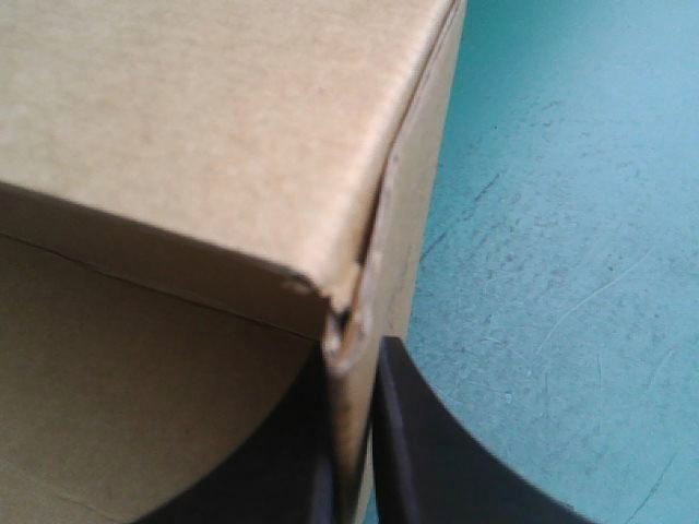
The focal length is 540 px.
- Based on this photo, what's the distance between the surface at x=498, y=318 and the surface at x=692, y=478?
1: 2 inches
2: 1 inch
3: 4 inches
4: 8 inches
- 3
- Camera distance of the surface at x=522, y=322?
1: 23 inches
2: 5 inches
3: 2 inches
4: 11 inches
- 4
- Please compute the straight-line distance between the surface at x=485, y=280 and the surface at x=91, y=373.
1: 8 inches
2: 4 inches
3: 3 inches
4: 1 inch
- 1
